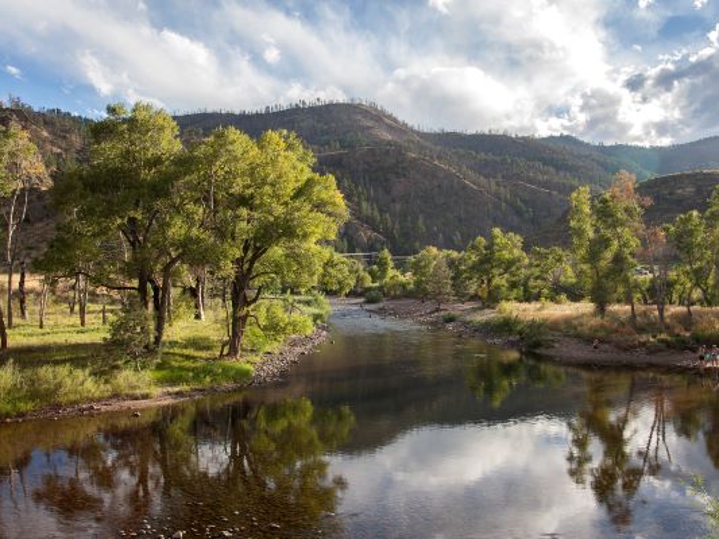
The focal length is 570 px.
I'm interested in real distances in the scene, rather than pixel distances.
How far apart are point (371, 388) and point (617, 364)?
23.8 metres

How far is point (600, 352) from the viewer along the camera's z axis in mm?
52789

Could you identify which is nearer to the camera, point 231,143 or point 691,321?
point 231,143

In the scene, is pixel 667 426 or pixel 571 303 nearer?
pixel 667 426

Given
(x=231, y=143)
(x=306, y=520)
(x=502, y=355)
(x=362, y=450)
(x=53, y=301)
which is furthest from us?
(x=53, y=301)

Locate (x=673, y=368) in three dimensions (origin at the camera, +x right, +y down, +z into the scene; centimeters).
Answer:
(2601, 821, 4650)

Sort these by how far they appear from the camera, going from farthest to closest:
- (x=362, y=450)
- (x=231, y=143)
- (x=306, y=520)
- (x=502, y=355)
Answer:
(x=502, y=355), (x=231, y=143), (x=362, y=450), (x=306, y=520)

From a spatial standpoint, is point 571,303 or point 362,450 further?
point 571,303

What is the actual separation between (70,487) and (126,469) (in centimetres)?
226

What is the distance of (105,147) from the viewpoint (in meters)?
35.2

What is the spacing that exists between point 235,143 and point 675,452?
29986 mm

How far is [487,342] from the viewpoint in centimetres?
6313

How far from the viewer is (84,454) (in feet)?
81.8

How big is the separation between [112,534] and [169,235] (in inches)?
819

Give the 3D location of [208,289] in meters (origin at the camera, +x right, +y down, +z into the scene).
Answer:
(-17.76, 2.30, 67.75)

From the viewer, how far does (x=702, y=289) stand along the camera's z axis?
64790 millimetres

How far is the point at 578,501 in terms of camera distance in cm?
2055

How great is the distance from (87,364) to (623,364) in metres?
41.9

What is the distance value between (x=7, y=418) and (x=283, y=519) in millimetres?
18275

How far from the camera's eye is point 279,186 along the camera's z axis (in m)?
39.7

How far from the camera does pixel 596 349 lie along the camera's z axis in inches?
2108

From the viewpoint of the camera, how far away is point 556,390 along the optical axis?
39.4 m

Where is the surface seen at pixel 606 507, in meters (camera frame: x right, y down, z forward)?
(8.81, 8.50, 20.12)
